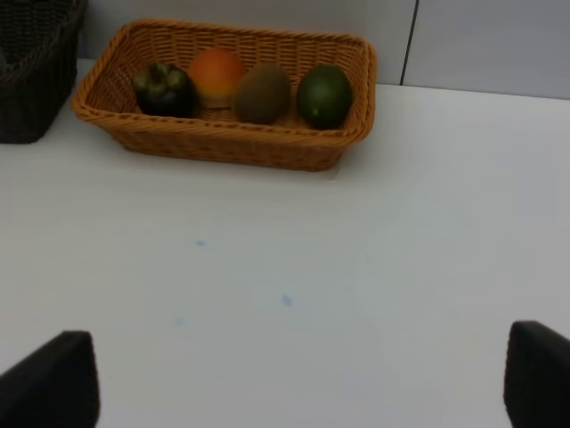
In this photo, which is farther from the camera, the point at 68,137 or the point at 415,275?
the point at 68,137

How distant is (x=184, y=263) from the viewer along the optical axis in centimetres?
48.7

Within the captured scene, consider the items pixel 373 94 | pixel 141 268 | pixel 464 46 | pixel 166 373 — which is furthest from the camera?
pixel 464 46

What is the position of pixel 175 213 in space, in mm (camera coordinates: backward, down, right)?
(-528, -1, -109)

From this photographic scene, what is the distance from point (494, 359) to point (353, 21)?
411 mm

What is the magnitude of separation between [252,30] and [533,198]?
36.8cm

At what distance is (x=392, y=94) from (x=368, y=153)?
4.75 inches

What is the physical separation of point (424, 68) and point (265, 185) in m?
0.27

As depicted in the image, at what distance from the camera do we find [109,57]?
1.947 feet

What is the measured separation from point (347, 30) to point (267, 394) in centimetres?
44.1

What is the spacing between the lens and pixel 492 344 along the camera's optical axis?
0.44 metres

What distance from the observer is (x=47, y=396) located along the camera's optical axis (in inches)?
3.73

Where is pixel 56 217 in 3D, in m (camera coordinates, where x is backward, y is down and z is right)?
(-0.520, 0.002, -0.219)

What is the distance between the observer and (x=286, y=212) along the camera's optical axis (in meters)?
0.53

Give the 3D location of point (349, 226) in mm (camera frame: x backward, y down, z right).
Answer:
(-523, 12, 61)

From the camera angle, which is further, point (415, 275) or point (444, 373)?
point (415, 275)

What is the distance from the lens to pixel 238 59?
631 mm

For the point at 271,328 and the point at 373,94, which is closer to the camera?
the point at 271,328

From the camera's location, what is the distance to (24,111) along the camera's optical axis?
1.832ft

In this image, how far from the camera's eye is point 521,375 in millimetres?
107

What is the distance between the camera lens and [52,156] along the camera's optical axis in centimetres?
57.9

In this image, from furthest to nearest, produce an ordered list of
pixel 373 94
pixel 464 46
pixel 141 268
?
pixel 464 46 > pixel 373 94 > pixel 141 268

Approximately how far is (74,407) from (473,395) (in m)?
0.37
